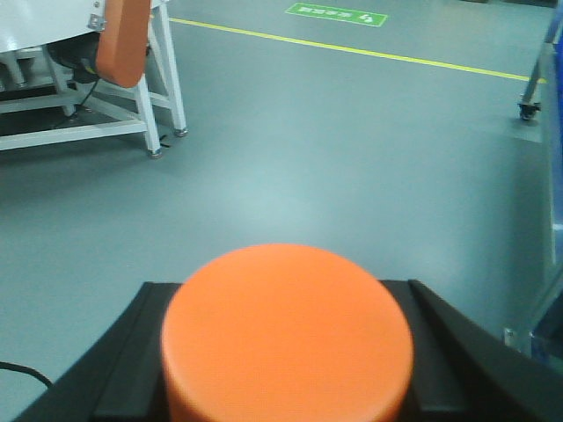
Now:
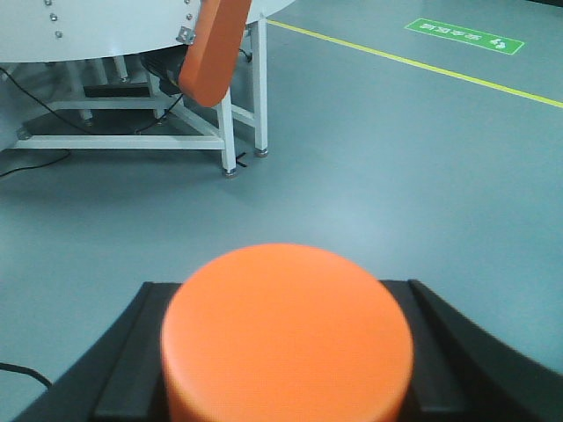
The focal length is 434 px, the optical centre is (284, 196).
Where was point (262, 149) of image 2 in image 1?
[182, 129]
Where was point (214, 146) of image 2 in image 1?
[136, 129]
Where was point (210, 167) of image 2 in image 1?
[134, 151]
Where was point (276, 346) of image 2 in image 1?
moved
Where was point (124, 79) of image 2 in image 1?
[21, 85]
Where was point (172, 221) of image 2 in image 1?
[110, 203]
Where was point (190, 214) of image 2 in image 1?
[126, 194]
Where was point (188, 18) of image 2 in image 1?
[96, 5]
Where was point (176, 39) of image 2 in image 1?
[87, 26]
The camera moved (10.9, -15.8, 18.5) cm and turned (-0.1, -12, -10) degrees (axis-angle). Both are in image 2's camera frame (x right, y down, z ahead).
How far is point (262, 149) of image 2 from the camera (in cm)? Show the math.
Same point in image 1: (182, 129)
Lens distortion: small
Without the rotation = (182, 129) rotated by (0.1, 12, 10) degrees = (287, 121)
Parallax in y = 121 - 149 = -28 px
Pixels from centre = 121 - 196 = -75 px
Depth = (focal length * move down - pixels from centre * move ahead) / parallax = (434 * (-15.8) - (-75) * 18.5) / (-28) = (-6857.2 - (-1387.5)) / (-28) = -5469.7 / (-28) = 195.3 cm
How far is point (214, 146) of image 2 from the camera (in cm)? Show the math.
Same point in image 1: (136, 129)
Lens distortion: small
Without the rotation = (136, 129) rotated by (0.1, 12, 10) degrees = (245, 115)
Parallax in x = 245 - 214 = 31 px
Pixels from centre = 245 - 284 = -39 px
Depth = (focal length * move right - pixels from centre * move ahead) / parallax = (434 * 10.9 - (-39) * 18.5) / 31 = (4730.6 - (-721.5)) / 31 = 5452.1 / 31 = 175.9 cm
